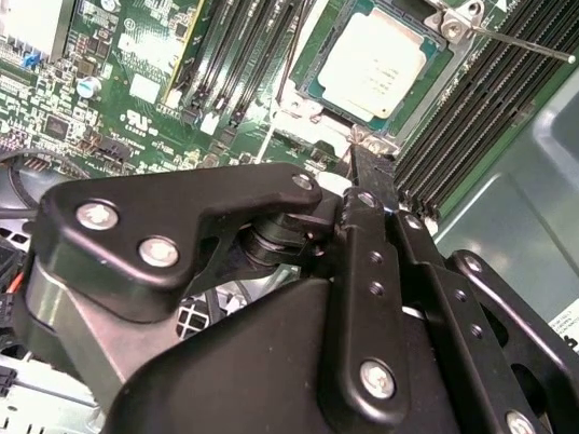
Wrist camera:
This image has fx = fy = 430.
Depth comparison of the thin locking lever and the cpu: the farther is the cpu.
